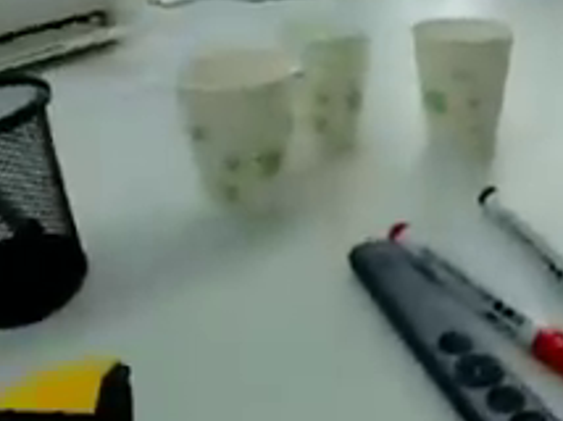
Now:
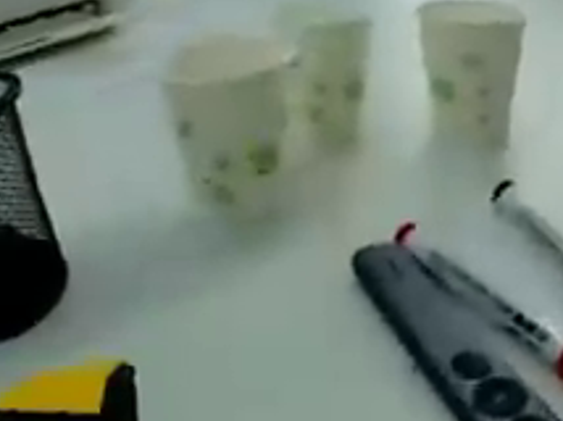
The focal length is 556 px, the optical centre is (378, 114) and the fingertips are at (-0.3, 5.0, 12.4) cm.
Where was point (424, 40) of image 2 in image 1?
[419, 56]
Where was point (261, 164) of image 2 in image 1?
[268, 166]
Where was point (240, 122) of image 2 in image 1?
[250, 128]
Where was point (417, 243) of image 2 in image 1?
[409, 241]
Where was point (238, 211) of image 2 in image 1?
[244, 209]
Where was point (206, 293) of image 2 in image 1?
[215, 283]
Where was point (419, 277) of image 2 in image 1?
[411, 271]
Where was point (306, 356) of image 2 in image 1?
[308, 338]
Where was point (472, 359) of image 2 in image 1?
[455, 339]
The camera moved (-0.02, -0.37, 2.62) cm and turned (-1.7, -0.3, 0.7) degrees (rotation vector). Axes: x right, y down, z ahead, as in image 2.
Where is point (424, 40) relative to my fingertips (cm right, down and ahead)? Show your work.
Match in image 1: (419, 56)
Lens distortion: small
Corrected for the turn = (419, 56) rotated by (1.7, 0.3, -0.7) degrees = (421, 39)
Disparity in x = 421 - 424 = -3 px, too small to triangulate
Estimated depth ≈ 33.9 cm
Right of the camera = (x - centre x) * depth / focal length = (424 - 378) * 33.9 / 556 = 2.8 cm
Down from the camera = (y - centre y) * depth / focal length = (40 - 114) * 33.9 / 556 = -4.5 cm
Offset = (right, down, depth) - fingertips = (2.8, -4.5, 33.9) - (-0.3, 5.0, 12.4) = (3.1, -9.5, 21.5) cm
Would the fingertips close on that exact spot? no
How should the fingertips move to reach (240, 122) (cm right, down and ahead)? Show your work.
Match in image 1: (250, 128)
Lens distortion: small
Corrected for the turn = (250, 128) rotated by (1.7, 0.3, -0.7) degrees = (253, 113)
Disparity in x = 253 - 240 = 13 px
Pixels from centre = 253 - 378 = -125 px
Depth = (focal length * move right - pixels from centre * move ahead) / disparity = (556 * (-0.02) - (-125) * 2.62) / 13 = (-11.12 - (-327.5)) / 13 = 316.38 / 13 = 24.3 cm
Right of the camera ≈ -6.2 cm
Down from the camera ≈ 0.3 cm
Offset = (right, down, depth) - fingertips = (-6.2, 0.3, 24.3) - (-0.3, 5.0, 12.4) = (-5.9, -4.7, 11.9) cm
Would the fingertips close on that exact spot? no
